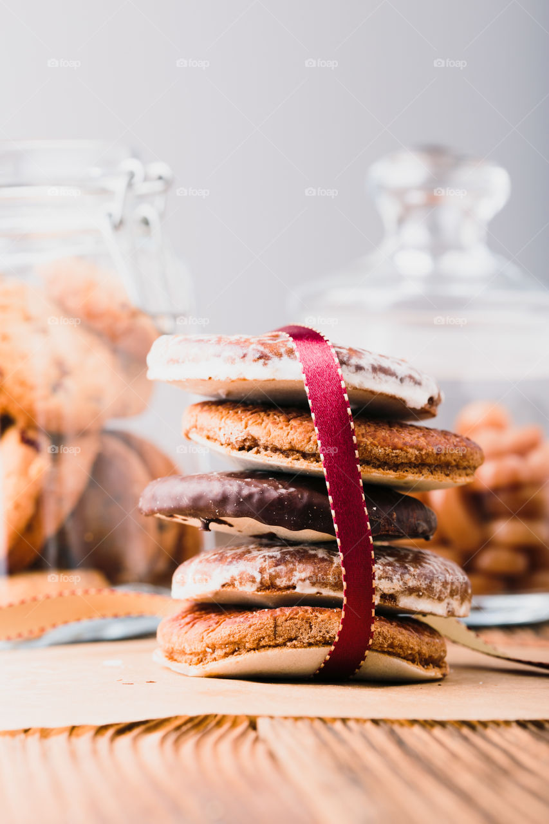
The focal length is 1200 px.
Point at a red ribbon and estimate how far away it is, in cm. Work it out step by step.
Location: (341, 499)
Opposite edges: (319, 333), (358, 667)
Size in pixels = √((358 − 319)² + (667 − 333)²) = 336 px
Actual size ≈ 8.9 cm
Depth = focal length × actual size ÷ size in pixels = 1200 × 8.9 ÷ 336 = 31.8 cm
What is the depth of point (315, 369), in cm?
31.9
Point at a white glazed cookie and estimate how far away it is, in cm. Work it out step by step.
Location: (320, 579)
Opposite edges: (174, 573), (468, 583)
Size in pixels = √((468 − 174)² + (583 − 573)²) = 294 px
Actual size ≈ 8.1 cm
Depth = focal length × actual size ÷ size in pixels = 1200 × 8.1 ÷ 294 = 33.1 cm
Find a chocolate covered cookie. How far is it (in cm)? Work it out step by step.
Location: (278, 506)
Opposite edges: (141, 496), (434, 518)
Size in pixels = √((434 − 141)² + (518 − 496)²) = 294 px
Actual size ≈ 8.0 cm
Depth = focal length × actual size ÷ size in pixels = 1200 × 8.0 ÷ 294 = 32.7 cm
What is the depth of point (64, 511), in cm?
41.0
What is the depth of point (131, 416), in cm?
42.9
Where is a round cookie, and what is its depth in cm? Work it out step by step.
Location: (302, 452)
Opposite edges: (183, 423), (477, 465)
Size in pixels = √((477 − 183)² + (465 − 423)²) = 297 px
Actual size ≈ 8.1 cm
Depth = focal length × actual size ÷ size in pixels = 1200 × 8.1 ÷ 297 = 32.7 cm
